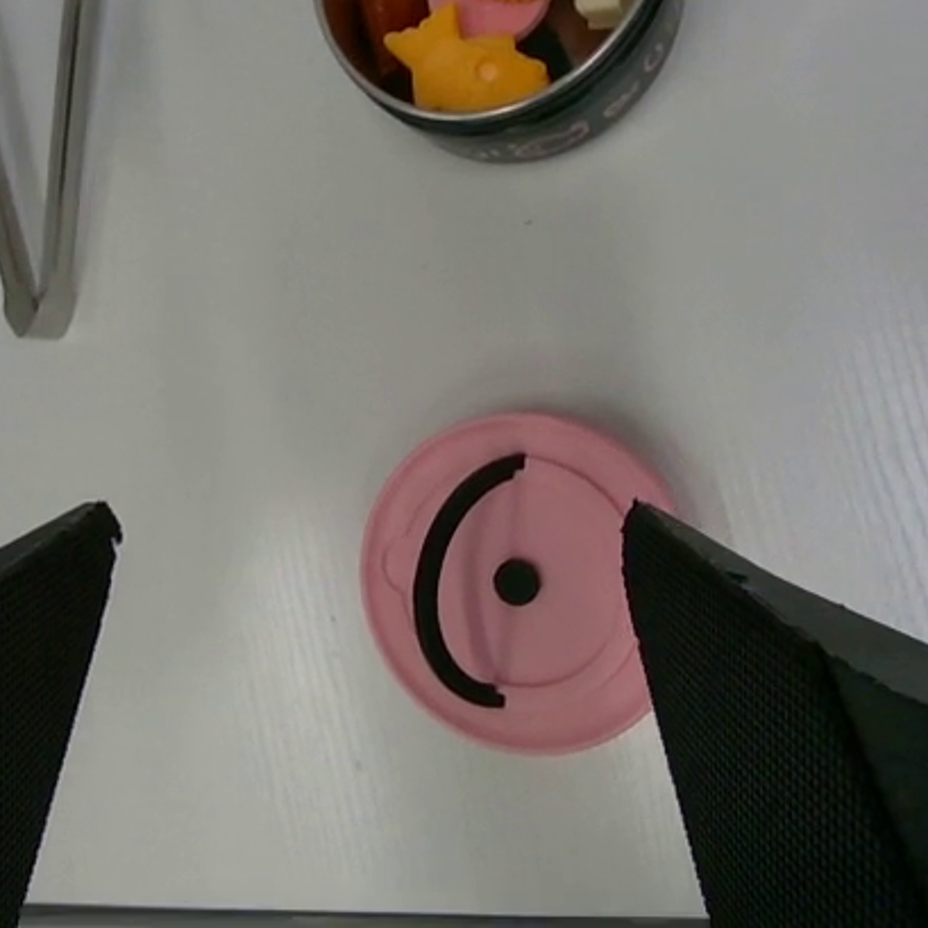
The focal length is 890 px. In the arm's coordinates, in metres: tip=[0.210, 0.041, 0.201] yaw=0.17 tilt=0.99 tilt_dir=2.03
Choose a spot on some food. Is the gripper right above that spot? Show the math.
Food: pixel (461, 76)
Where the gripper would land: (570, 477)
Offset right in the picture: about -0.029 m
Offset up in the picture: about 0.137 m
Picture right, in the arm's axes = (cos(yaw), sin(yaw)) = (cos(0.17), sin(0.17)) = (0.986, 0.169)
Picture up, in the arm's axes = (-sin(yaw), cos(yaw)) = (-0.169, 0.986)
Move = offset right * picture right + offset up * picture up = -0.029 * (0.986, 0.169) + 0.137 * (-0.169, 0.986) = (-0.052, 0.130) m
Target = tip + move = (0.210, 0.041) + (-0.052, 0.130) = (0.158, 0.171) m
Length of the move = sqrt((-0.052)^2 + 0.130^2) = 0.140 m
Lined up (within 0.02 m)? 0.140 >= 0.02, so no
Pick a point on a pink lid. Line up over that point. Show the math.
Pink lid: pixel (498, 611)
Where the gripper would land: (570, 477)
Offset right in the picture: about -0.027 m
Offset up in the picture: about -0.049 m
Picture right, in the arm's axes = (cos(yaw), sin(yaw)) = (cos(0.17), sin(0.17)) = (0.986, 0.169)
Picture up, in the arm's axes = (-sin(yaw), cos(yaw)) = (-0.169, 0.986)
Move = offset right * picture right + offset up * picture up = -0.027 * (0.986, 0.169) + (-0.049) * (-0.169, 0.986) = (-0.018, -0.053) m
Target = tip + move = (0.210, 0.041) + (-0.018, -0.053) = (0.192, -0.012) m
Length of the move = sqrt((-0.018)^2 + (-0.053)^2) = 0.056 m
Lined up before moving (within 0.02 m)? 0.056 >= 0.02, so no
